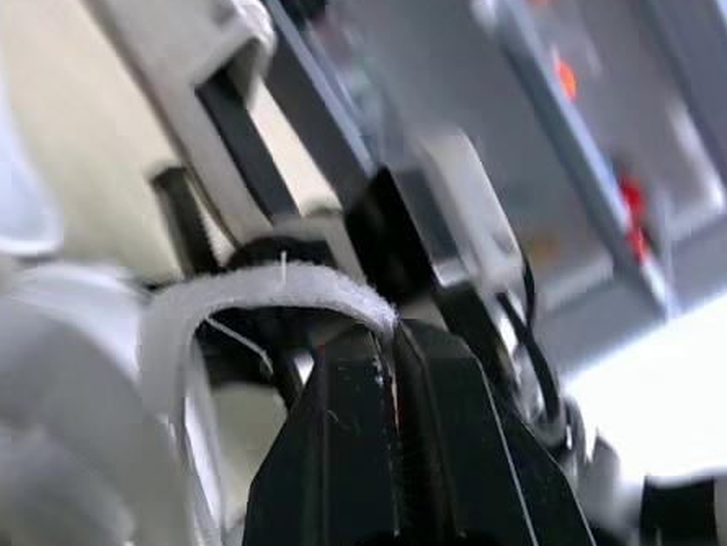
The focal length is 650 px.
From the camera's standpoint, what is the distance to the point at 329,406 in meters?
0.069

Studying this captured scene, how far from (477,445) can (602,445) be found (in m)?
0.319

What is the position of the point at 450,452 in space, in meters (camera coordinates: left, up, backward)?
(-0.009, -0.018, -0.065)

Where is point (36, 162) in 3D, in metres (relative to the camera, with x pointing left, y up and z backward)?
(0.125, 0.042, -0.239)

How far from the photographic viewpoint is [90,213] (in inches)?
10.17

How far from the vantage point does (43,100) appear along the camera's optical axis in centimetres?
26.7

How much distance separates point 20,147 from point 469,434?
0.742ft

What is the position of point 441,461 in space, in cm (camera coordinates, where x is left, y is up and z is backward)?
(-0.8, -1.9, -6.4)

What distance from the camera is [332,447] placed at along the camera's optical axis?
0.211 feet

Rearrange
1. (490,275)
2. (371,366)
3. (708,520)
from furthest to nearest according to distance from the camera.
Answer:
(708,520)
(490,275)
(371,366)

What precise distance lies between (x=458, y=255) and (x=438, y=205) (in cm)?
1.5

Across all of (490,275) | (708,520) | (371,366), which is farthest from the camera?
(708,520)

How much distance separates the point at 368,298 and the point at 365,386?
0.021m

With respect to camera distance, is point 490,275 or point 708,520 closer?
point 490,275

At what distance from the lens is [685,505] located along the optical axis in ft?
1.115

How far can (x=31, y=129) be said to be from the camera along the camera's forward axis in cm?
24.7

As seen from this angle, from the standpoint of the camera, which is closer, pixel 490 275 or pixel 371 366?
pixel 371 366

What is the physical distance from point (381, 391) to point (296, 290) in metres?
0.024

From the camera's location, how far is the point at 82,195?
258 millimetres

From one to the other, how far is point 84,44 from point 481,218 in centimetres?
26.3

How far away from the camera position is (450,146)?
180 millimetres

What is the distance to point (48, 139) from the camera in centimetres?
25.6
